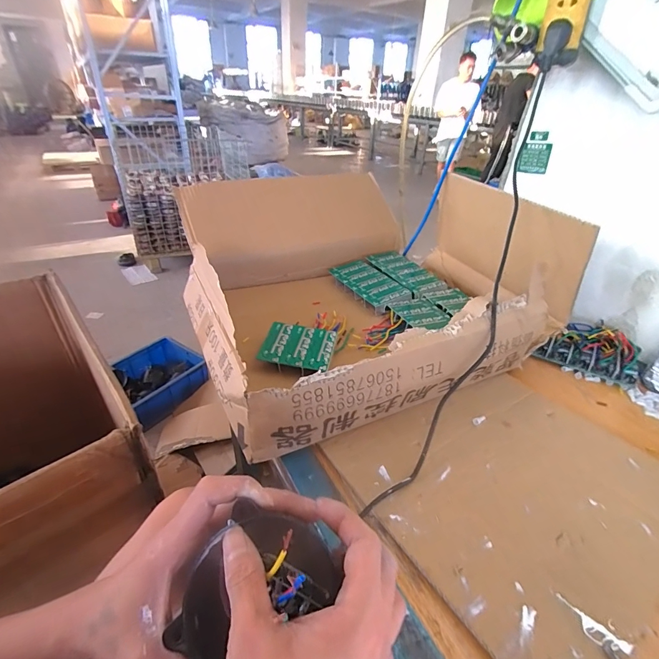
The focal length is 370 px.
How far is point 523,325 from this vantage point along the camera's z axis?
20.51 inches

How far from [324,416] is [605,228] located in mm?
623

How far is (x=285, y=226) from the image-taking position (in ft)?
3.14

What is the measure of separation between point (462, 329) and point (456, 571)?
0.27m

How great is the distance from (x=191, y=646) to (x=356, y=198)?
923 mm

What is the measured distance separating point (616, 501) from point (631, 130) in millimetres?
558

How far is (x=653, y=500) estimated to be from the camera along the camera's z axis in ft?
1.35

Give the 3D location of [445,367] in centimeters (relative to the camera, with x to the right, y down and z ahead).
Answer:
(15.0, 4.9, 47.8)

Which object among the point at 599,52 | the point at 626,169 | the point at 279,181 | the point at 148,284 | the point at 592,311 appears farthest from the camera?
the point at 148,284

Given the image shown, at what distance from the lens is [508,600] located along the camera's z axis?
1.067ft

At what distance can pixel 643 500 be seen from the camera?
0.41 meters

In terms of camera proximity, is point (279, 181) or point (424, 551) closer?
point (424, 551)

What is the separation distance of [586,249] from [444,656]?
51.4cm

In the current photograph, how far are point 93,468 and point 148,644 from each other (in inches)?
11.58

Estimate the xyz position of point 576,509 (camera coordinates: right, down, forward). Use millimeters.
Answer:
(269, 196, 402)

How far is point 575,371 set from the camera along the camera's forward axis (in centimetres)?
62.4

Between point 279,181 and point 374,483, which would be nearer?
point 374,483

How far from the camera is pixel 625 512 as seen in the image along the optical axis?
39.7 cm

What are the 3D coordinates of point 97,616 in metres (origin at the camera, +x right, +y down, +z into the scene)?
(-0.147, 0.182, 0.233)

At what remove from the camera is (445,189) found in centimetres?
76.2

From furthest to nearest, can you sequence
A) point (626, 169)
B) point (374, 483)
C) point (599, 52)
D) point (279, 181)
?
point (279, 181), point (626, 169), point (599, 52), point (374, 483)

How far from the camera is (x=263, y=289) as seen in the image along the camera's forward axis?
2.355 ft

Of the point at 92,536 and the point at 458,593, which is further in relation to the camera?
the point at 92,536
